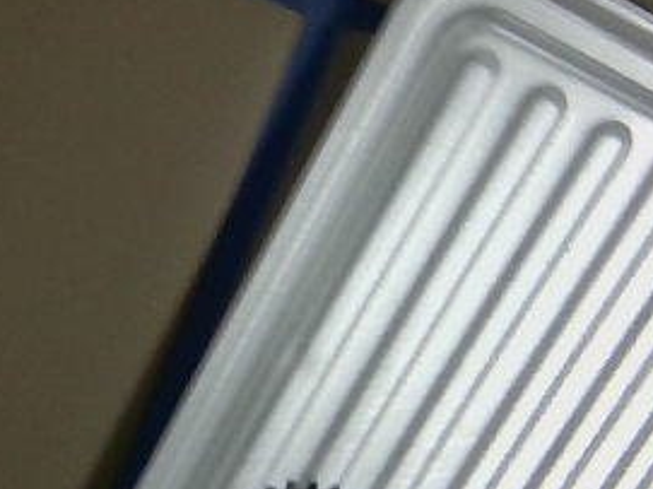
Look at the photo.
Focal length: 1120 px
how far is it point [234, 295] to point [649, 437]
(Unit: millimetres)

124 millimetres.

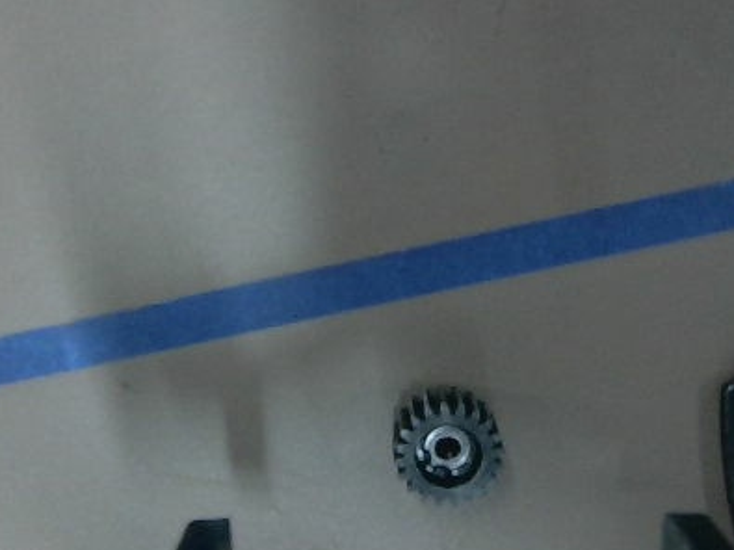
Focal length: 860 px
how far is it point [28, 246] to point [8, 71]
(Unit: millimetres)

34 millimetres.

